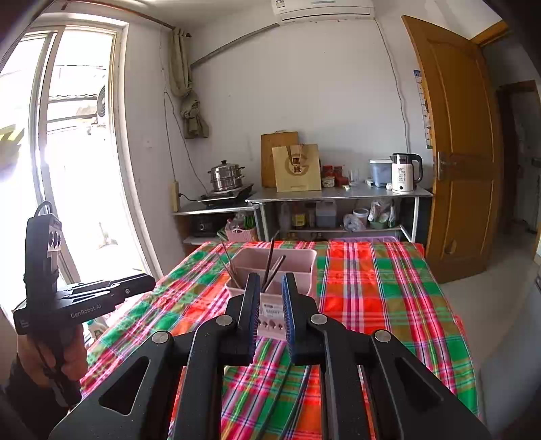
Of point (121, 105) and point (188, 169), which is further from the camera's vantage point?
point (188, 169)

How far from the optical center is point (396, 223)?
1.388m

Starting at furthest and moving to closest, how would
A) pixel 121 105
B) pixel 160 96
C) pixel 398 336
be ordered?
pixel 160 96
pixel 121 105
pixel 398 336

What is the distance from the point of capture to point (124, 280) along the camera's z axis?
7.10 inches

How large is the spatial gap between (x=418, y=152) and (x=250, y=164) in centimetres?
142.5

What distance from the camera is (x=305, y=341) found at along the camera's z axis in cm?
7.0

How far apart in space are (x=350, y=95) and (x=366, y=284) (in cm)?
147.2

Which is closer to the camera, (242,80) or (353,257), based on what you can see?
(353,257)

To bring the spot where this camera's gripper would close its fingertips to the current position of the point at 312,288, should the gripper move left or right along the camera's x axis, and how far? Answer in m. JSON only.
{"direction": "right", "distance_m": 0.068}

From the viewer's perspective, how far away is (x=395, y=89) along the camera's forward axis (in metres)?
1.125

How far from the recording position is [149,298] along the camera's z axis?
484mm

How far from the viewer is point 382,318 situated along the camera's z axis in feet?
1.077

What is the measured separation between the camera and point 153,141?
1279 mm

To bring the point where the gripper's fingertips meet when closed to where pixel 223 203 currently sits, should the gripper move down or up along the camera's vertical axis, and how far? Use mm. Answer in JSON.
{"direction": "up", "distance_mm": 201}

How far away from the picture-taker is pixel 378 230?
4.635 ft

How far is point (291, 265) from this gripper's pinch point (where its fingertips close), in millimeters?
255

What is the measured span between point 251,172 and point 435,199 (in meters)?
1.430

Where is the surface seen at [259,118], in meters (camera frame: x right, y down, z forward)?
(-0.077, -0.896, 1.556)

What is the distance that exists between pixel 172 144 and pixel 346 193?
53.42 inches

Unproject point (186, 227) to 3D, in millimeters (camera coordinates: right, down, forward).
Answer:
(-699, 6, 1667)

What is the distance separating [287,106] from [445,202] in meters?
1.363

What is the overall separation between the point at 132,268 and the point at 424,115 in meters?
3.253

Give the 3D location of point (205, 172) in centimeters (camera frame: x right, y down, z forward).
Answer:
(-59.4, -51.3, 184.4)

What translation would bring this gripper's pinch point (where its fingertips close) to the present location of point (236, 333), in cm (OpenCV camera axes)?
(-1.4, 0.5, -5.6)

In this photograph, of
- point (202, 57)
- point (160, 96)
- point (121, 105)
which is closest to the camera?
point (121, 105)

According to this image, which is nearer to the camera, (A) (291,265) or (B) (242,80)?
(A) (291,265)

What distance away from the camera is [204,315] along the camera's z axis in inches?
16.39
